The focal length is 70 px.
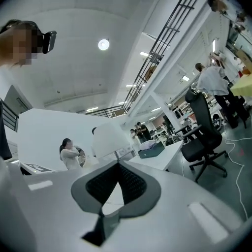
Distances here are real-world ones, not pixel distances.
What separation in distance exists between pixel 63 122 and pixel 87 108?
17.985ft

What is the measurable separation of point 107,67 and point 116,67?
24.46 inches

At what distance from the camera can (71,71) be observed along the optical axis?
3216 millimetres

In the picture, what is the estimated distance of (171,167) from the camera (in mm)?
1413

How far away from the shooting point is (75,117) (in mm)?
2264

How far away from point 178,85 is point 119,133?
536.2 centimetres

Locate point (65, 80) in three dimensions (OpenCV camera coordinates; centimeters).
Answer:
(-381.9, -293.6, 344.8)

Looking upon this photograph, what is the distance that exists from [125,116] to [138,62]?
13.530 ft

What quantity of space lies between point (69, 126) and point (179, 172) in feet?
10.16

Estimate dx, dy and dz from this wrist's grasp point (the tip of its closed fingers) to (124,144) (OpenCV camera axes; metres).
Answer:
(0.007, 0.041, 0.269)

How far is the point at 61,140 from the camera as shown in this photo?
176.8cm

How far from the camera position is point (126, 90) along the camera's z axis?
22.312 ft

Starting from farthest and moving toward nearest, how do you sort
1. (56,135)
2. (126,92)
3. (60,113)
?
(126,92), (60,113), (56,135)

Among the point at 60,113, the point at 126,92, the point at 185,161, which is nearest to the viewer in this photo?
the point at 185,161

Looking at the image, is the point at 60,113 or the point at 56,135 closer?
the point at 56,135

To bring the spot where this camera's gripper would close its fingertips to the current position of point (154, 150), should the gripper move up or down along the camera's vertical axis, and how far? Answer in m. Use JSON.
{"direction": "down", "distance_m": 0.150}

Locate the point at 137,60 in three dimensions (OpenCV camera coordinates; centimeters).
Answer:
(90.2, -461.8, 427.1)

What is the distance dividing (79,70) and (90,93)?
2173 millimetres

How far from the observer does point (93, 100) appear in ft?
20.80

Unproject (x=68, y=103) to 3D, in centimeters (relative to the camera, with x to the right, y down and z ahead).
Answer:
(-477.3, -186.1, 502.5)

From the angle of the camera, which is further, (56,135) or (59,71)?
(59,71)

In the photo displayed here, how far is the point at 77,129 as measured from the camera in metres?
2.11

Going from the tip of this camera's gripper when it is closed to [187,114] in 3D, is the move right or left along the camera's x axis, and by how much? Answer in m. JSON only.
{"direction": "right", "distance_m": 2.245}

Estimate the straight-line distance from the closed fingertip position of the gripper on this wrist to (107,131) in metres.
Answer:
0.30

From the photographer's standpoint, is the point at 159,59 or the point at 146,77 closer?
the point at 159,59

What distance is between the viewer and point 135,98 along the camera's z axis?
4590 mm

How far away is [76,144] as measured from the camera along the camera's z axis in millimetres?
1913
